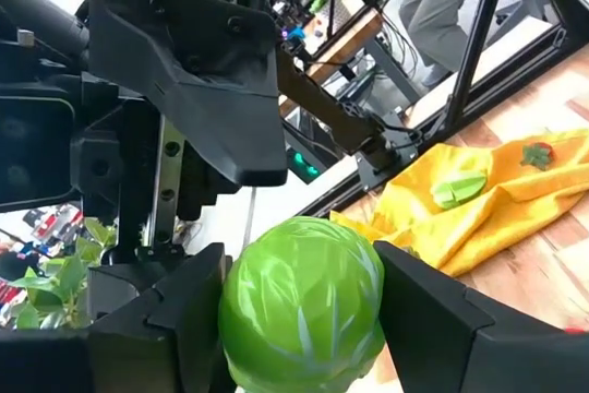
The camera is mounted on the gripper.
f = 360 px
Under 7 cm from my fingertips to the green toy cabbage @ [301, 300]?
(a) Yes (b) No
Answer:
a
